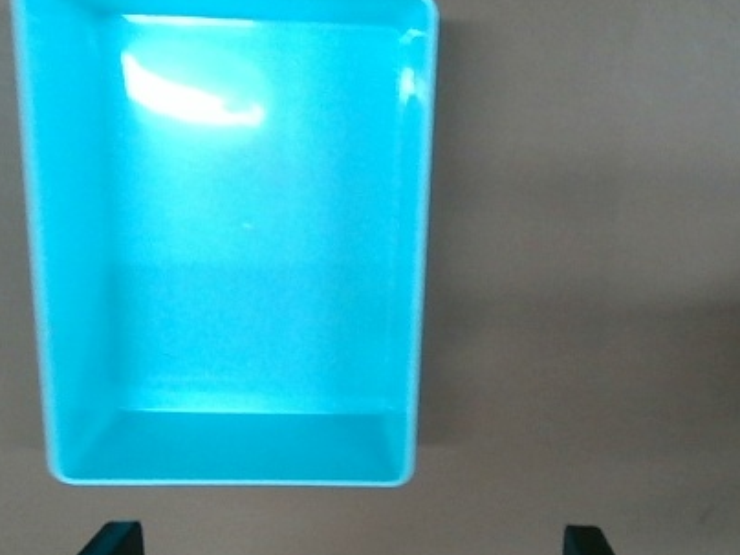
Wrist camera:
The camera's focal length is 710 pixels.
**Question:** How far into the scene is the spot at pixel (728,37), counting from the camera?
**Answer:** 52.7 centimetres

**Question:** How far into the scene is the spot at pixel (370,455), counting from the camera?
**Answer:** 51.9 centimetres

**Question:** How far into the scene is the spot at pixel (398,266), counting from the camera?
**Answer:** 54.2 centimetres

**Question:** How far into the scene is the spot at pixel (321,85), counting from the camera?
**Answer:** 52.6 centimetres

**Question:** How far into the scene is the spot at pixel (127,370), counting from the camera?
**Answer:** 56.7 centimetres

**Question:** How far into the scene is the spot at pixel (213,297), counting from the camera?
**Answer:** 55.7 centimetres

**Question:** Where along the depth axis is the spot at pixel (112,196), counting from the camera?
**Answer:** 53.7 centimetres

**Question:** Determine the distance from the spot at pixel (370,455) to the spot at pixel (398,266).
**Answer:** 14.2 centimetres

